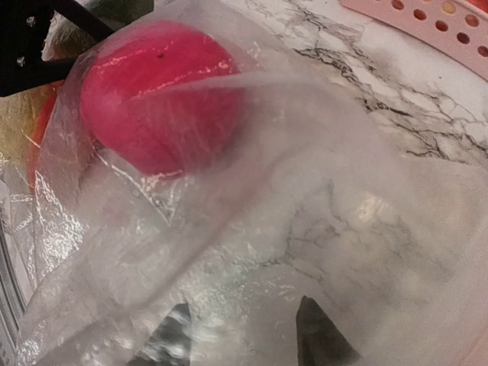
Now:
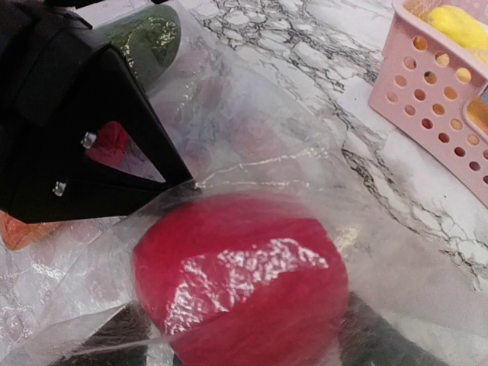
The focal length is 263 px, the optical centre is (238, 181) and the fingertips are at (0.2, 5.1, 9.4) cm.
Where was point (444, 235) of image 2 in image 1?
[445, 117]
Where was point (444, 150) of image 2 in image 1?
[426, 28]
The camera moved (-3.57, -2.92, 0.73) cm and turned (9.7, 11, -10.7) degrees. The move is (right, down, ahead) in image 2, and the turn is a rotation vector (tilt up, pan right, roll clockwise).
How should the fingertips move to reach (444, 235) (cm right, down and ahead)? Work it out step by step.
In image 1: (445, 117)
Lens distortion: too large to triangulate
Depth: about 12.9 cm
Right of the camera: about 13.1 cm
Down from the camera: about 3.5 cm
From the fingertips = (right, down, depth) - fingertips = (13.1, 3.5, 12.9) - (0.2, 5.1, 9.4) = (12.9, -1.6, 3.5) cm
Between the fingers? no
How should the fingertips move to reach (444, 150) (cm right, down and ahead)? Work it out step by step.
In image 1: (426, 28)
Lens distortion: large, but it mostly cancels out here
Without the rotation = (426, 28) rotated by (-9.7, -11, 10.7) degrees = (366, 121)
Disparity in x = 366 - 444 = -78 px
Pixels from centre = 366 - 238 = 128 px
Depth = (focal length * move right - pixels from centre * move ahead) / disparity = (263 * (-3.57) - 128 * 0.73) / (-78) = (-938.91 - 93.44) / (-78) = -1032.35 / (-78) = 13.2 cm
Right of the camera: about 13.2 cm
Down from the camera: about -2.0 cm
From the fingertips = (right, down, depth) - fingertips = (13.2, -2.0, 13.2) - (0.2, 5.1, 9.4) = (13.0, -7.1, 3.8) cm
Between the fingers? no
